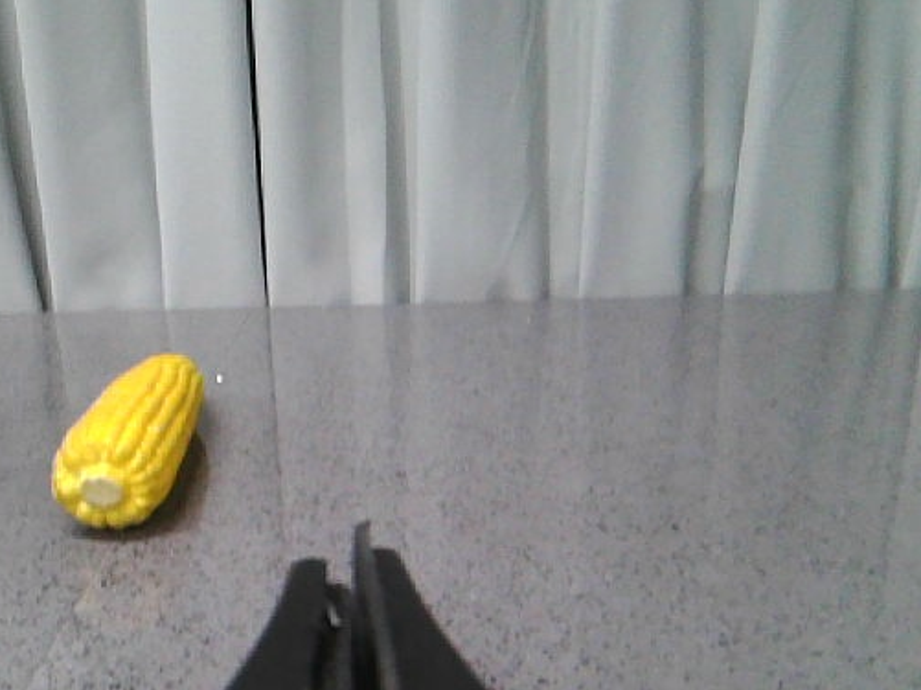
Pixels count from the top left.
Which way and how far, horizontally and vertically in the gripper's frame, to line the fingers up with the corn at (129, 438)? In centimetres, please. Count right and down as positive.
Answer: [-9, 9]
